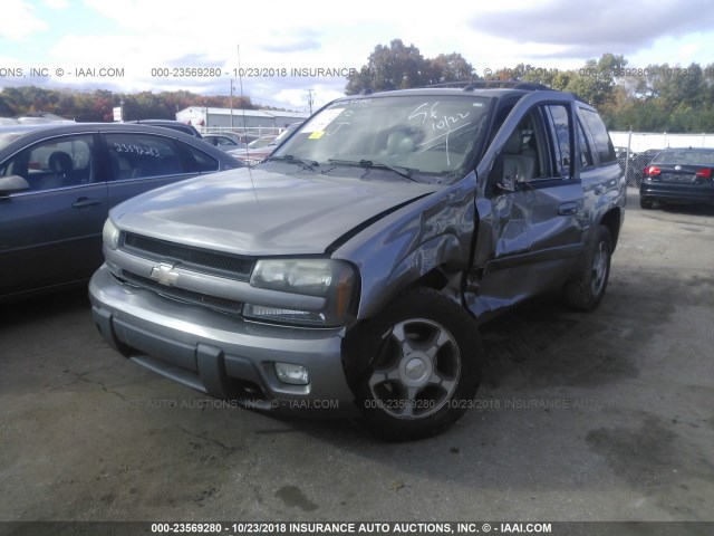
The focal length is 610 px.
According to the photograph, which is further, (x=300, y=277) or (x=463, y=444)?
(x=463, y=444)

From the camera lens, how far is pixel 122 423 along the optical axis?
3285 mm

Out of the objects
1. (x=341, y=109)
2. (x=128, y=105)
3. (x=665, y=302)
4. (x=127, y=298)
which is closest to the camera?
(x=127, y=298)

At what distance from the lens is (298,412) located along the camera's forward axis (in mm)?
2768

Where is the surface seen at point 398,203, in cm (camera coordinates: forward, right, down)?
(302, 21, -32)

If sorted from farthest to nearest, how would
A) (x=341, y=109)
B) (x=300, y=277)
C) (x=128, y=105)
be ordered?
(x=128, y=105) > (x=341, y=109) > (x=300, y=277)

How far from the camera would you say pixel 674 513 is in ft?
8.62

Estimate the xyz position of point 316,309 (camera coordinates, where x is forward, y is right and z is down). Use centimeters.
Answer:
(263, -17, 18)

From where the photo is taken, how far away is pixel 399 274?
2.83 meters

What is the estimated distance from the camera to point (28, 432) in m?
3.18

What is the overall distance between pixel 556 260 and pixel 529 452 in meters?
1.69

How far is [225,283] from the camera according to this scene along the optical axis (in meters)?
2.76

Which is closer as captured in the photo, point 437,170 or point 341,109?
point 437,170

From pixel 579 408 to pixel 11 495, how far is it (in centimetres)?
297

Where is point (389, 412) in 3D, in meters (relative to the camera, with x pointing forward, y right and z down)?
(2.97, 0.16, 0.70)

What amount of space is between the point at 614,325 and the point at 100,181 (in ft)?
14.6

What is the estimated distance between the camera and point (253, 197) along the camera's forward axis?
331cm

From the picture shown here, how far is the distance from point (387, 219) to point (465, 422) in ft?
4.17

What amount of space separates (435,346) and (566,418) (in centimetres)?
98

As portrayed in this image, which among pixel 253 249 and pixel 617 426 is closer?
pixel 253 249

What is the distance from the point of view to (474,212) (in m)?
3.38

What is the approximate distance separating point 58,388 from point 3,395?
11.4 inches

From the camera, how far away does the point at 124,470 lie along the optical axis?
2.86 m
